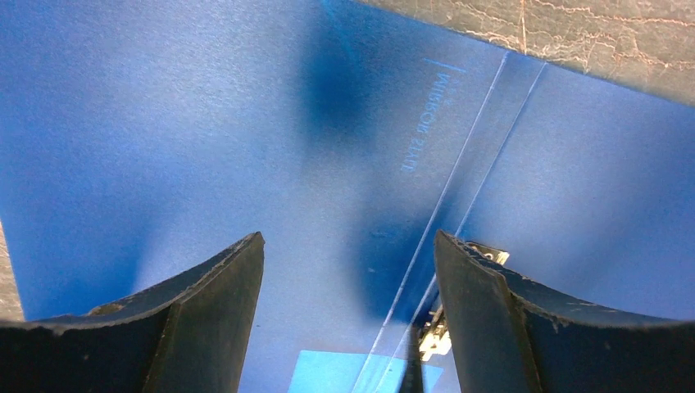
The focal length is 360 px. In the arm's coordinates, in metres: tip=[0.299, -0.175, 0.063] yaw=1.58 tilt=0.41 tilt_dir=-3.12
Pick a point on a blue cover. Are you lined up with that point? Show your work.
Blue cover: pixel (324, 124)
Going straight down, the gripper lands at: (349, 186)
Error right in the picture ≈ -0.012 m
Error up in the picture ≈ 0.035 m
Picture right, in the arm's axes = (cos(yaw), sin(yaw)) = (cos(1.58), sin(1.58)) = (-0.009, 1.000)
Picture up, in the arm's axes = (-sin(yaw), cos(yaw)) = (-1.000, -0.009)
Move = error right * picture right + error up * picture up = -0.012 * (-0.009, 1.000) + 0.035 * (-1.000, -0.009) = (-0.035, -0.012) m
Goal = tip + move = (0.299, -0.175) + (-0.035, -0.012) = (0.264, -0.187) m
Distance to move = sqrt((-0.035)^2 + (-0.012)^2) = 0.037 m
Lined up (within 0.02 m)? 0.037 >= 0.02, so no
